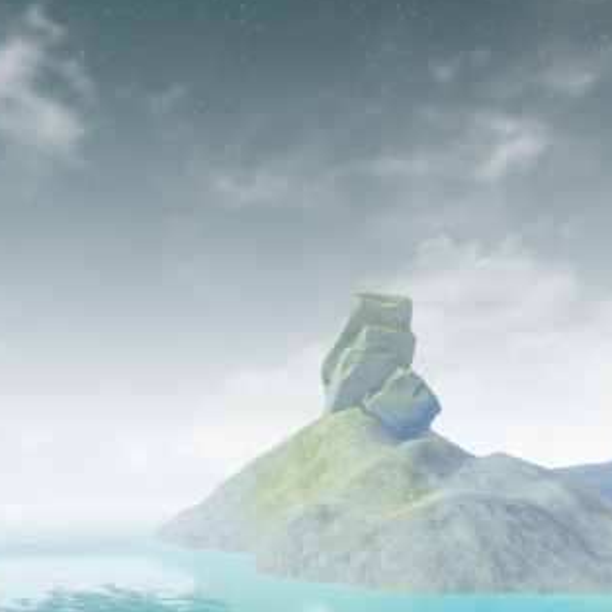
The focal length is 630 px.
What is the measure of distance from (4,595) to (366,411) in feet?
123

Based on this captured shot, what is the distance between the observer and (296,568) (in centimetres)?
3590

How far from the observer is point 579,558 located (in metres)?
33.9

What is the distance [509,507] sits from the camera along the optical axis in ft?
118

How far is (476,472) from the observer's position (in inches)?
1701

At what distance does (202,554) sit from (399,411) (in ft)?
74.3

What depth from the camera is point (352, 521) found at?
1461 inches

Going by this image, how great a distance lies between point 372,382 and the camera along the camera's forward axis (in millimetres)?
66183

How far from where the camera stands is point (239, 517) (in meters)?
56.8

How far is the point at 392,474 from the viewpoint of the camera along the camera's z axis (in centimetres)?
4243

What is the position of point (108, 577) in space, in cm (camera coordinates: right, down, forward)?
(-1841, 2524, 5413)

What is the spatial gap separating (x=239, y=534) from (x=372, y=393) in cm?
2026

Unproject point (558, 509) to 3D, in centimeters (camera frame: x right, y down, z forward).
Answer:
(1402, 1200, 3905)

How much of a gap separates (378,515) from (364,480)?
5.05 metres

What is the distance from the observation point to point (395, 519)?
36.4m

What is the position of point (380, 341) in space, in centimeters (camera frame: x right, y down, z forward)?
(703, 406, 6860)

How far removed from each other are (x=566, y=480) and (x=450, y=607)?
1702 cm

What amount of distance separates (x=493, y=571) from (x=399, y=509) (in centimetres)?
700
